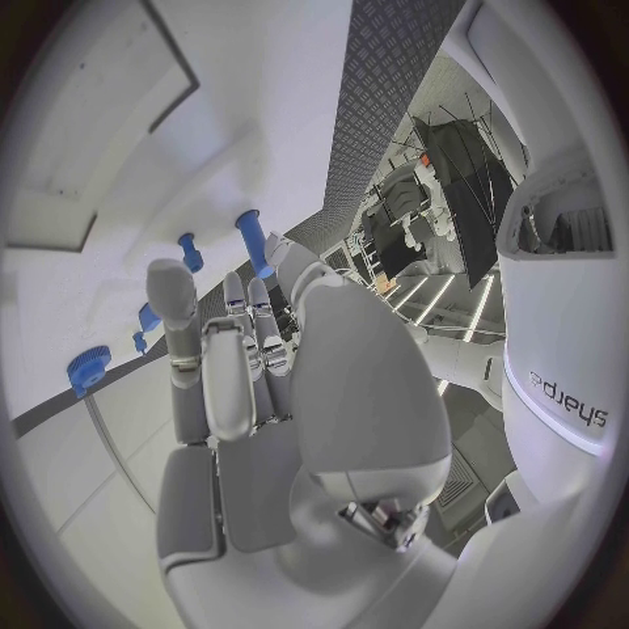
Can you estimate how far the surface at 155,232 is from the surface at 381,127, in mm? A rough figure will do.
194mm
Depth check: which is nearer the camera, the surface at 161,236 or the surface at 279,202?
the surface at 161,236
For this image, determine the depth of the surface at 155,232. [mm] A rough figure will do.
76mm
